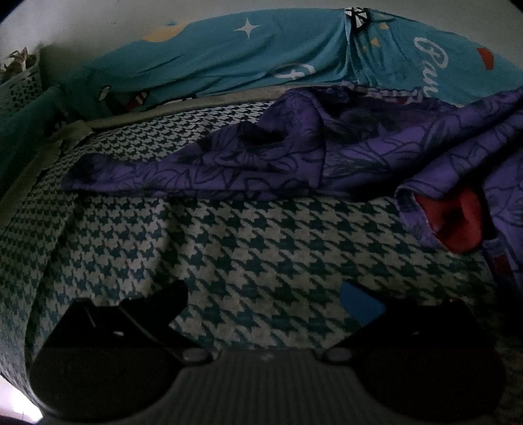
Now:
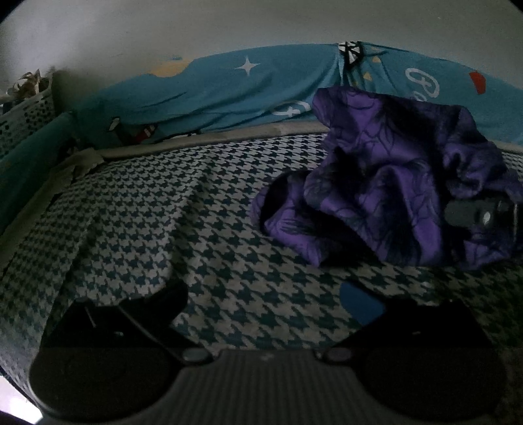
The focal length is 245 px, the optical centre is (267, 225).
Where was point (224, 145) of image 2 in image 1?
[222, 108]
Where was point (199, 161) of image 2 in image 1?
[196, 124]
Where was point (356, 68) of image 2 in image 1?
[363, 33]
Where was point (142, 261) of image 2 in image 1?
[133, 232]
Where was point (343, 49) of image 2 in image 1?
[350, 14]
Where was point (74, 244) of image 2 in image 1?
[60, 220]
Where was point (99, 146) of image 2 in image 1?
[88, 117]
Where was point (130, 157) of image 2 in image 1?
[121, 125]
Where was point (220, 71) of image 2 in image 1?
[218, 33]
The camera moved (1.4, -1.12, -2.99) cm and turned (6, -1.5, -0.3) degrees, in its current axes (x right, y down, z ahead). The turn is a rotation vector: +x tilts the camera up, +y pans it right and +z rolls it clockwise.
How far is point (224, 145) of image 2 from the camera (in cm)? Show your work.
Match in image 1: (222, 108)
Lens distortion: too large to triangulate
Depth by eye ≈ 42.5 cm
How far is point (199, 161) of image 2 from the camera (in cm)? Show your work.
Match in image 1: (196, 124)
Lens distortion: too large to triangulate
Depth by eye ≈ 38.5 cm
